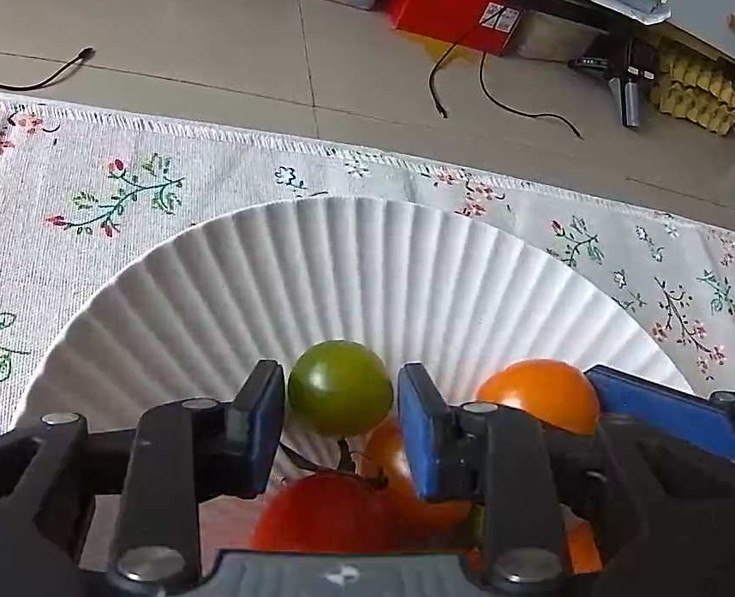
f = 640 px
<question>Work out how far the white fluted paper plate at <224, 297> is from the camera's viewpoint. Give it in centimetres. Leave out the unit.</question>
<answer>16.7</answer>
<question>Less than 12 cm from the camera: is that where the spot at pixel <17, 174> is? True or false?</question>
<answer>false</answer>
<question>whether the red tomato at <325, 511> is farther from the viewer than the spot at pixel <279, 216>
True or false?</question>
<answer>false</answer>
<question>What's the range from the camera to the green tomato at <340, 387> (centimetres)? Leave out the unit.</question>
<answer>15.3</answer>
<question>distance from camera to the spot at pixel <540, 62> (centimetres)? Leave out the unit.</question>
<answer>118.3</answer>
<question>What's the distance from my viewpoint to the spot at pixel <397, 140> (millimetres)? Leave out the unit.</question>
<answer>863</answer>
